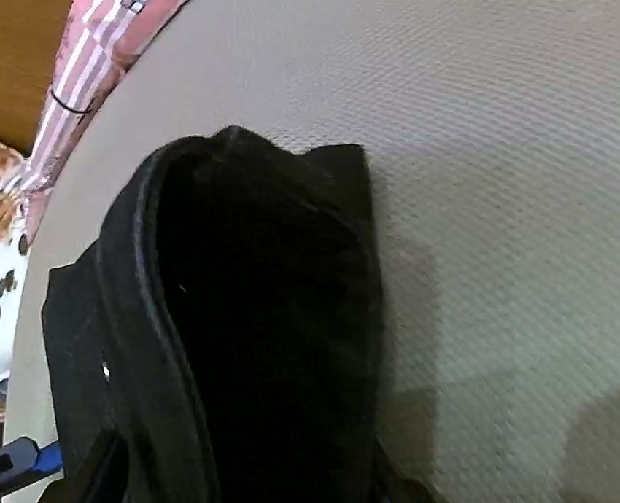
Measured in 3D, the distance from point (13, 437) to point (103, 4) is 61.6 cm.
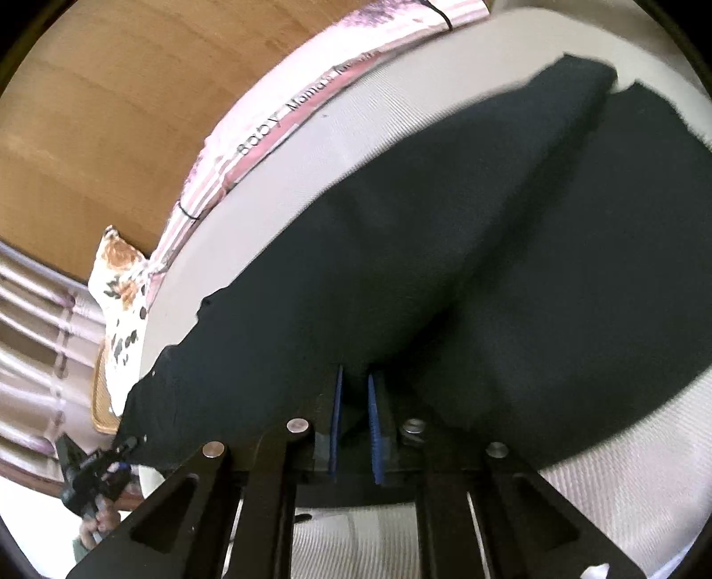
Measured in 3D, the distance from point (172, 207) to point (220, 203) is 33.5 cm.
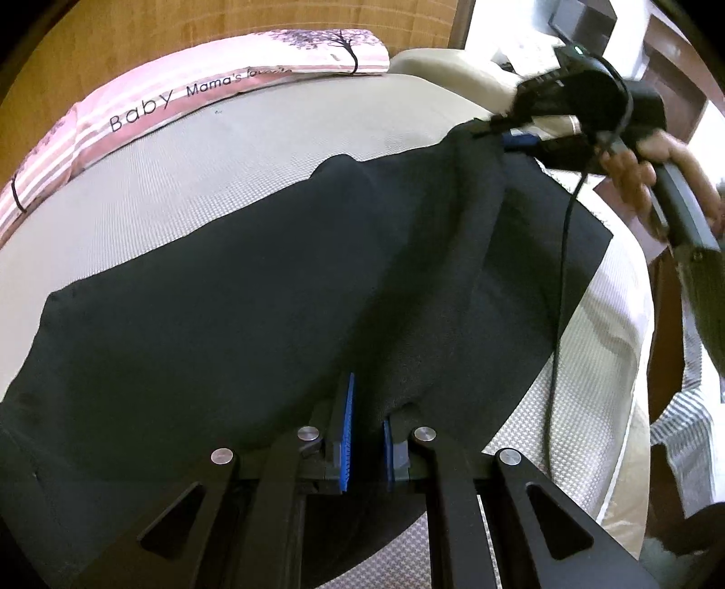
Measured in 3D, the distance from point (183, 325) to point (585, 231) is 37.0 cm.
